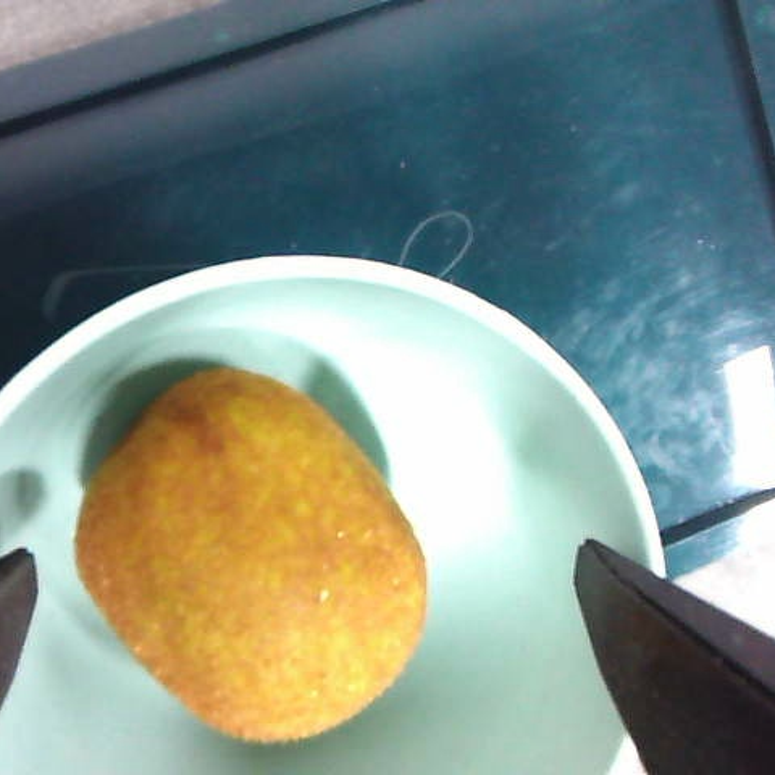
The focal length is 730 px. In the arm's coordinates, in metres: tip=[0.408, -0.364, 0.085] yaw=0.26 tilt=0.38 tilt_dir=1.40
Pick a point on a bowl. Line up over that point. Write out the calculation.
Bowl: pixel (502, 459)
Going straight down, the gripper lands at: (309, 556)
Gap right in the image ≈ 0.045 m
Gap up in the image ≈ 0.014 m
Image right, in the arm's axes = (cos(yaw), sin(yaw)) = (cos(0.26), sin(0.26)) = (0.966, 0.257)
Image up, in the arm's axes = (-sin(yaw), cos(yaw)) = (-0.257, 0.966)
Move = gap right · image right + gap up · image up = 0.045 · (0.966, 0.257) + 0.014 · (-0.257, 0.966) = (0.040, 0.025) m
New position = tip + move = (0.408, -0.364) + (0.040, 0.025) = (0.448, -0.339) m
Distance to move = √(0.040² + 0.025²) = 0.047 m
Lined up to begin with (within 0.02 m)? 0.047 ≥ 0.02, so no
